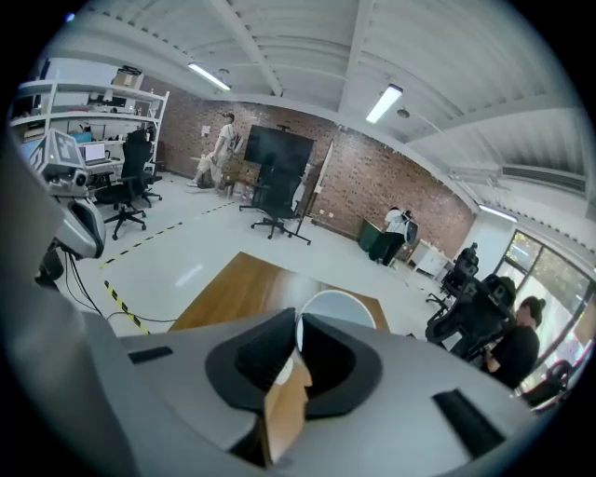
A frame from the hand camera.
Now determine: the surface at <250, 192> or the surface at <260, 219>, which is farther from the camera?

the surface at <250, 192>

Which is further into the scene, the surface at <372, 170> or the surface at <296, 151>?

the surface at <372, 170>

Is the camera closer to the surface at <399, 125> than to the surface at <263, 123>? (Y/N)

Y

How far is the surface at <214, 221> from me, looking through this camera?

about 2.07 meters

